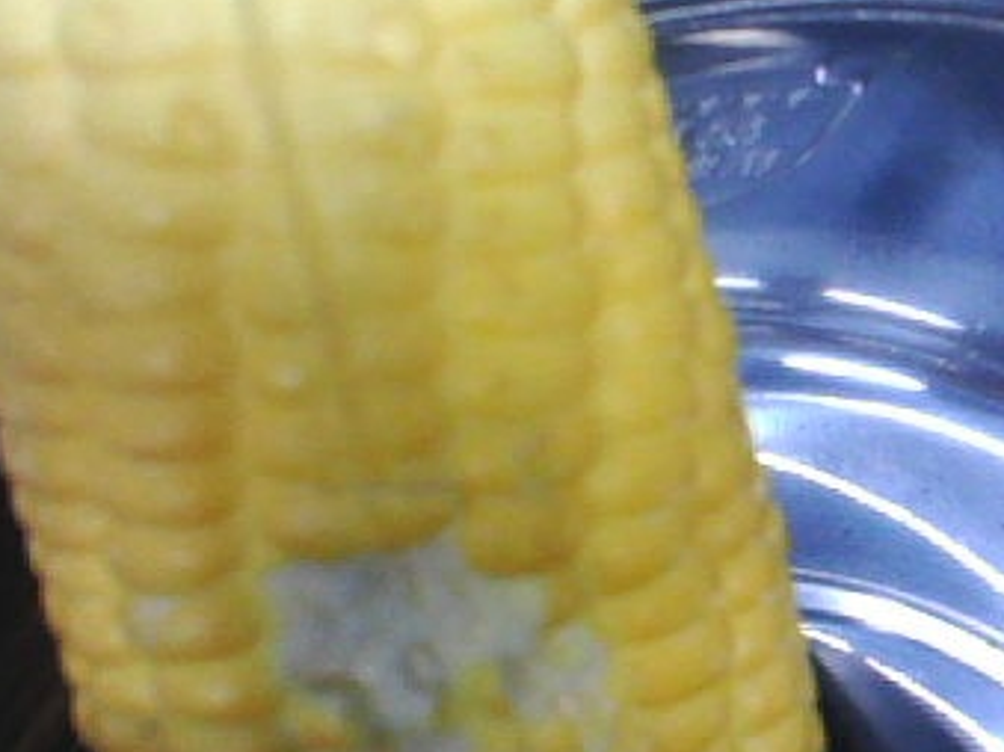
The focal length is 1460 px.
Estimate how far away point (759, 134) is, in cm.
14.8
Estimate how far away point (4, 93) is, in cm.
7.4
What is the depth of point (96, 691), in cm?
8.5
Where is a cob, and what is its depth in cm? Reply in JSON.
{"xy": [347, 327], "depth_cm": 7.5}
